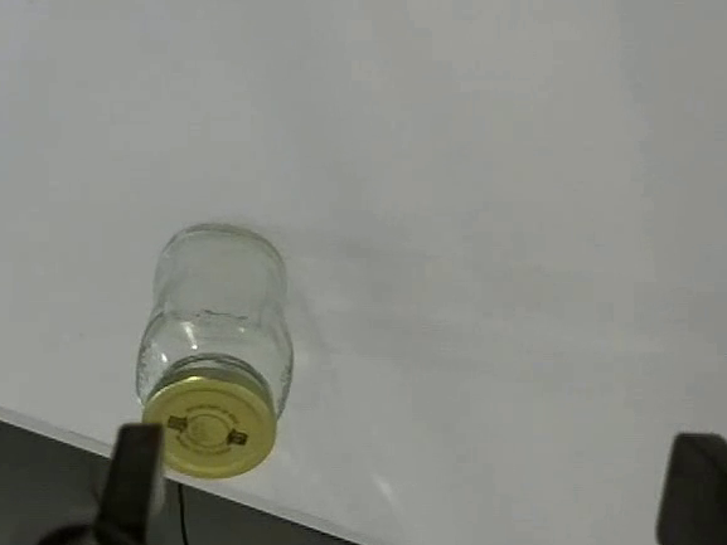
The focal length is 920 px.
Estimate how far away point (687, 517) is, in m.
0.153
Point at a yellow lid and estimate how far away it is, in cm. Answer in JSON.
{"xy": [208, 404], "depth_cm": 44.3}
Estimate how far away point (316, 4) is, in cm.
52.3
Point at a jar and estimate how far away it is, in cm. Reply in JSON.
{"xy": [214, 348], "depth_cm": 45.0}
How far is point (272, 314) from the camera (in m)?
0.490
